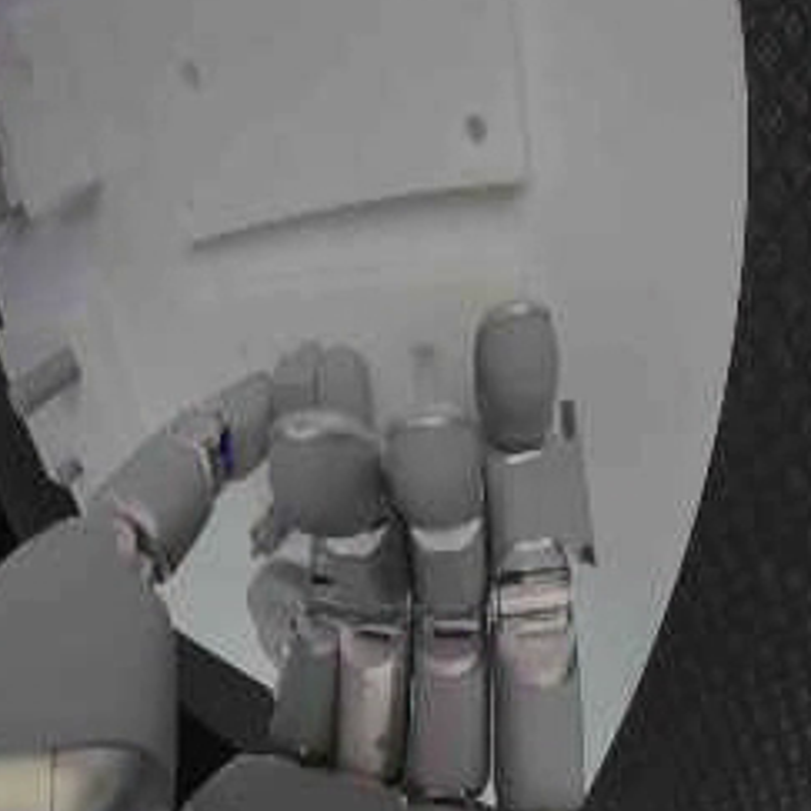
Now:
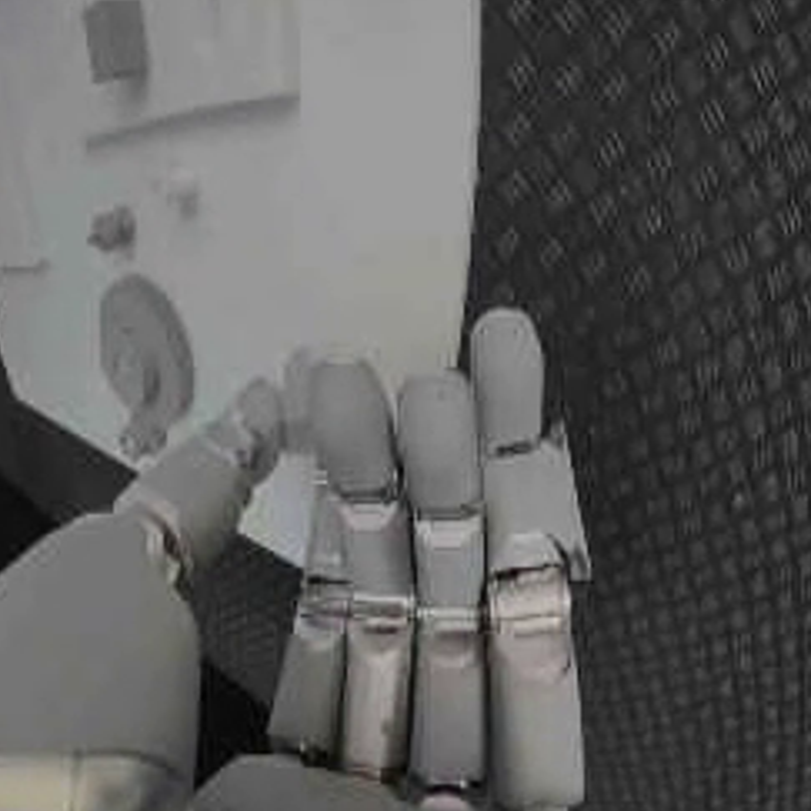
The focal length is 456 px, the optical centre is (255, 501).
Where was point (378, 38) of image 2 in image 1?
[616, 433]
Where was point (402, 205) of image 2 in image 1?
[611, 574]
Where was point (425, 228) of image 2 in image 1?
[629, 593]
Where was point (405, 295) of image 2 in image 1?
[601, 636]
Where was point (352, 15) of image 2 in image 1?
[591, 404]
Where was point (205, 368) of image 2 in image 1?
hidden
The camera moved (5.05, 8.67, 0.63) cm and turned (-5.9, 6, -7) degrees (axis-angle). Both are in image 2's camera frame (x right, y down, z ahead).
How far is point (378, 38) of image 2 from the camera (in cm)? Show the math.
Same point in image 1: (616, 433)
Lens distortion: too large to triangulate
Estimated depth ≈ 9.6 cm
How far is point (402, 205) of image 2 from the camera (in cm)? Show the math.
Same point in image 1: (611, 574)
Lens distortion: too large to triangulate
Estimated depth ≈ 11.8 cm
